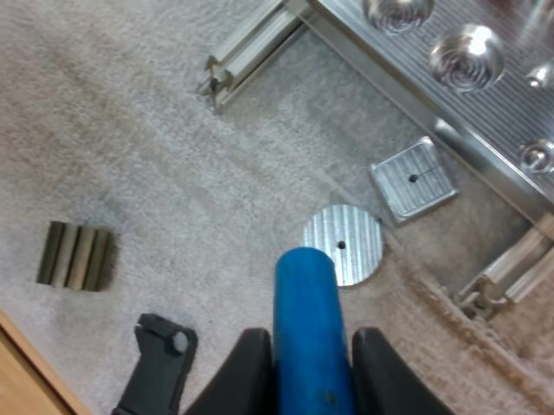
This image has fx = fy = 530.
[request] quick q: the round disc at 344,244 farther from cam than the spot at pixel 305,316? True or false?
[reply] true
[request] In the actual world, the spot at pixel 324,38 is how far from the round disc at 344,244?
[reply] 13.5 centimetres
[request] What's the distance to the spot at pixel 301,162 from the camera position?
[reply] 35.6 centimetres
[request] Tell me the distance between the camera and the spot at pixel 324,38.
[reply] 34.2 centimetres
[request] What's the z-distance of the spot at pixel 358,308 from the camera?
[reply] 33.2 centimetres
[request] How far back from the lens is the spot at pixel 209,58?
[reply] 38.2 centimetres
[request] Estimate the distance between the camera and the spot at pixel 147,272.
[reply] 35.9 centimetres
